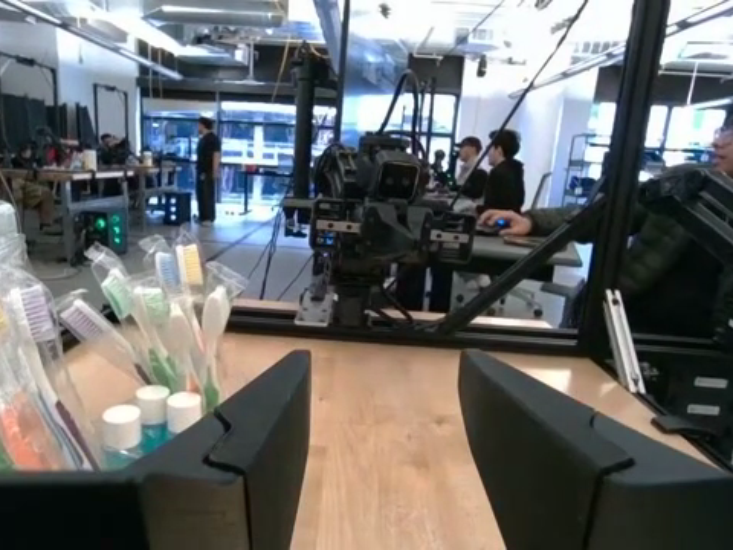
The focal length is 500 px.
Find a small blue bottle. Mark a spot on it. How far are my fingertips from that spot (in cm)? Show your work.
Where the fingertips would meet: at (382, 366), depth ≈ 11.0 cm
Small blue bottle: at (121, 417), depth ≈ 29.7 cm
Forward = object depth − fingertip depth = 29.7 − 11.0 = 18.7 cm
Right of the fingertips ≈ -14.0 cm
Down from the fingertips ≈ 6.4 cm
Straight-line distance = √(forward² + right² + down²) = √(18.7² + (-14.0)² + 6.4²) = 24.2 cm
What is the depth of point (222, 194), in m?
5.28
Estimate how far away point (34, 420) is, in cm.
27.1
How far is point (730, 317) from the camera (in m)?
0.73
